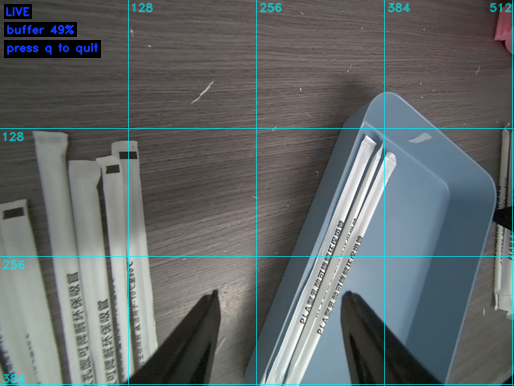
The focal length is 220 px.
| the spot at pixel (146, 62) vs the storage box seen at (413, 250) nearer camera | The spot at pixel (146, 62) |
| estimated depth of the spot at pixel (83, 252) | 5.9 inches |
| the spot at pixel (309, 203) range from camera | 7.6 inches |
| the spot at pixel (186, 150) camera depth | 6.4 inches |
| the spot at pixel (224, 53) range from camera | 6.6 inches |
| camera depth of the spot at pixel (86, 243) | 5.9 inches |
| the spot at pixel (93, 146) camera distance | 5.9 inches |
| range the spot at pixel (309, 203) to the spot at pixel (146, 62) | 6.3 inches |
